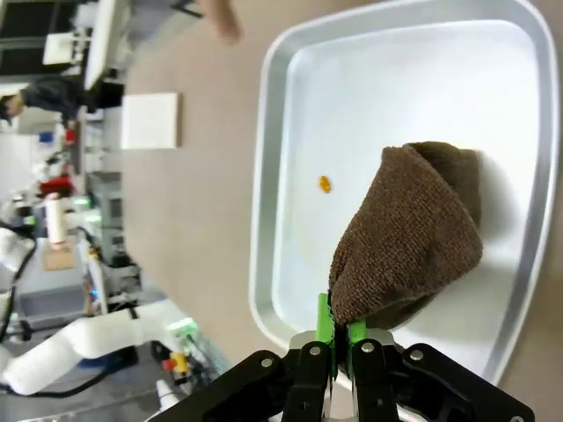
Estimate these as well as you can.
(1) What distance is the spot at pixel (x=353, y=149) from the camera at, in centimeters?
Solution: About 29 cm.
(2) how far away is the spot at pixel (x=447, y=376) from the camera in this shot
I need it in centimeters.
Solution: About 8 cm.
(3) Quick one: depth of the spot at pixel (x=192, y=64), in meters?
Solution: About 0.51 m.
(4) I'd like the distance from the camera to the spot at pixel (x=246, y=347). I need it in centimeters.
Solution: About 47 cm.
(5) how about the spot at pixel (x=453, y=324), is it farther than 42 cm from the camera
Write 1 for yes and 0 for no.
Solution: 0
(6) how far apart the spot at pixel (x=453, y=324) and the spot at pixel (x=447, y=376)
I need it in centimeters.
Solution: About 18 cm.
